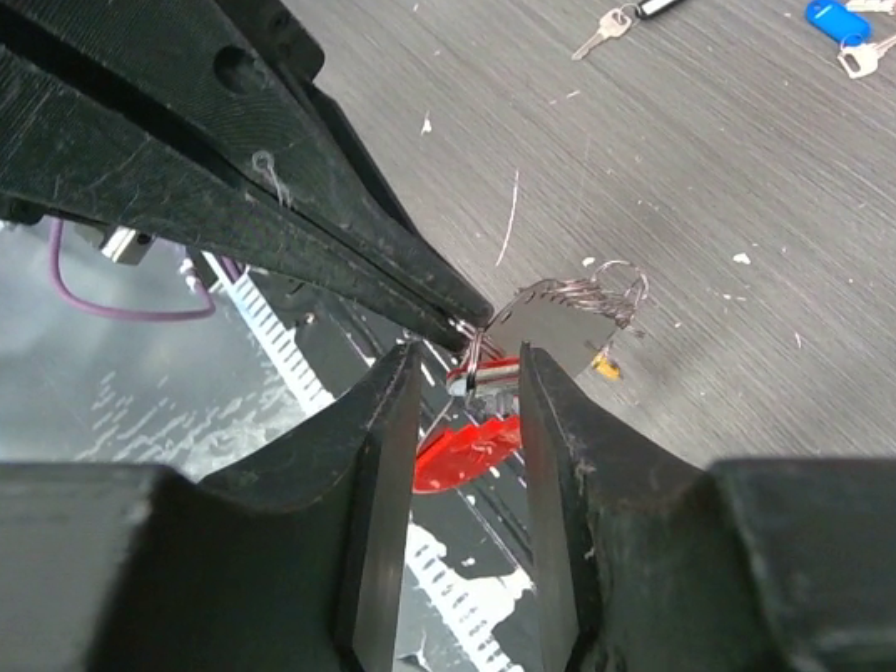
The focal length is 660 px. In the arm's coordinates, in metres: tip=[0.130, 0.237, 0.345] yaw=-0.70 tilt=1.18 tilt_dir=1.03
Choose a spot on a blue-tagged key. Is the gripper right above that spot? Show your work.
Blue-tagged key: pixel (826, 14)
Where the gripper would land: (498, 372)
Error right in the image ≈ 0.146 m
Error up in the image ≈ 0.283 m
Image right, in the arm's axes = (cos(yaw), sin(yaw)) = (cos(-0.70), sin(-0.70)) = (0.765, -0.644)
Image up, in the arm's axes = (-sin(yaw), cos(yaw)) = (0.644, 0.765)
Move = error right × image right + error up × image up = 0.146 × (0.765, -0.644) + 0.283 × (0.644, 0.765) = (0.294, 0.122) m
New position = tip + move = (0.130, 0.237) + (0.294, 0.122) = (0.424, 0.359) m
Length of the move = √(0.294² + 0.122²) = 0.318 m
Lined up (within 0.02 m)? 0.318 ≥ 0.02, so no
